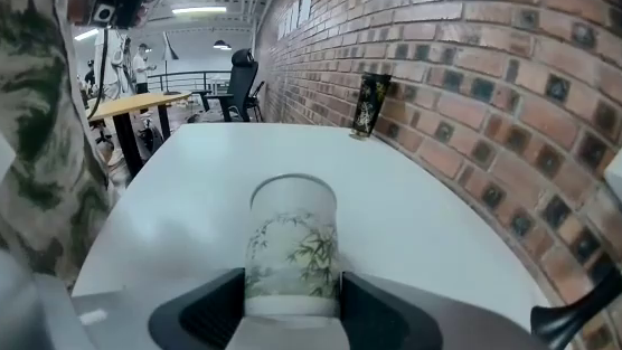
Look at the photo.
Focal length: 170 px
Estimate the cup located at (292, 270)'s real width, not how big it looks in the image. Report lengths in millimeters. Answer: 52
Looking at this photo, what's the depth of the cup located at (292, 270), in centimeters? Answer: 7.9
